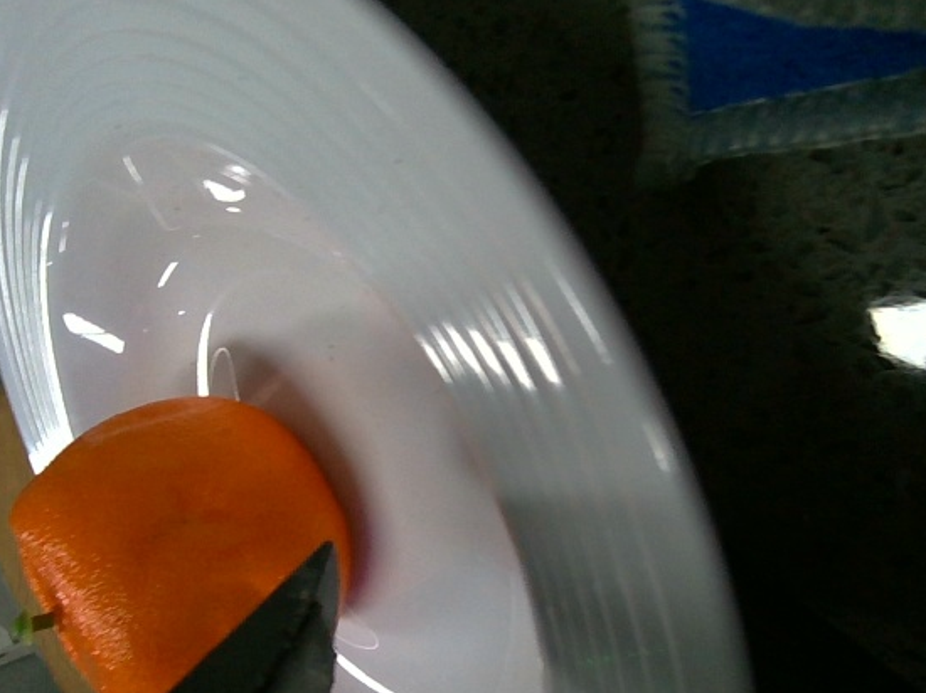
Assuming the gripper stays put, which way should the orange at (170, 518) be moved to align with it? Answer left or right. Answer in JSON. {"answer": "right"}
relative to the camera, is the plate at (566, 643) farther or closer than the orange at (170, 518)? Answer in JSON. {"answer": "closer"}
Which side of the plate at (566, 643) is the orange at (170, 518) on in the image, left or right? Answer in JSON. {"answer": "left"}
